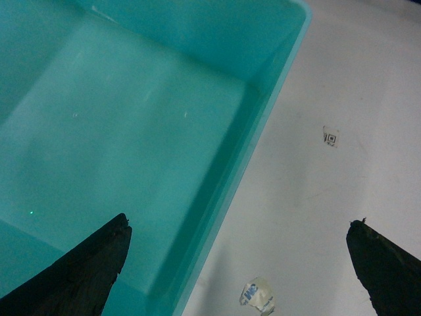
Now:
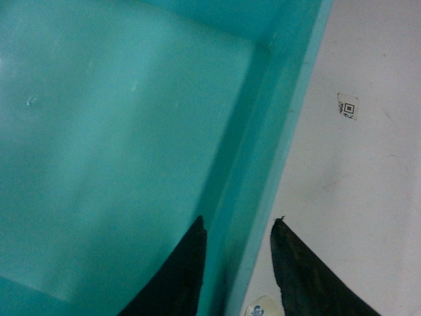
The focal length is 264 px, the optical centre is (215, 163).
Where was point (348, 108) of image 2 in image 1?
[331, 138]
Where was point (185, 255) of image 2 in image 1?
on the gripper
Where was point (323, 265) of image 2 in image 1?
on the gripper
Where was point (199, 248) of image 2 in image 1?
on the gripper
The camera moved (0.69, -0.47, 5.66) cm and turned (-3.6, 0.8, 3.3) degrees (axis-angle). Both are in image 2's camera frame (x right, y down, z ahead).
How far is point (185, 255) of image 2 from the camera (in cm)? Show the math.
Same point in image 1: it moves with the camera, so can't triangulate
Depth ≈ 7.7 cm
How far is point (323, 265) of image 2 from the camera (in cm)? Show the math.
Same point in image 1: it moves with the camera, so can't triangulate
Depth ≈ 7.5 cm
